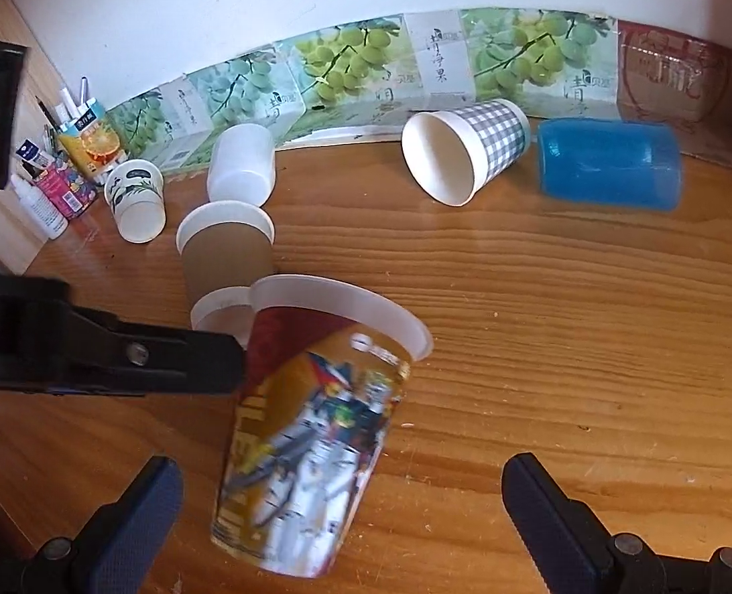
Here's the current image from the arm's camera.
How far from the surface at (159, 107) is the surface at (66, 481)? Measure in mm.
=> Around 544 millimeters.
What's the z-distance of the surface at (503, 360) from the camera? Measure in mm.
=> The depth is 215 millimeters.
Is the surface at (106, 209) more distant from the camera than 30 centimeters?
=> Yes.
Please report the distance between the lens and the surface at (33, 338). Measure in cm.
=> The depth is 5.5 centimeters.
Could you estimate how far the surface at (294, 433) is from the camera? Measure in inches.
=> Roughly 5.7 inches from the viewpoint.
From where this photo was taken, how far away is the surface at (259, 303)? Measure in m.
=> About 0.174 meters.
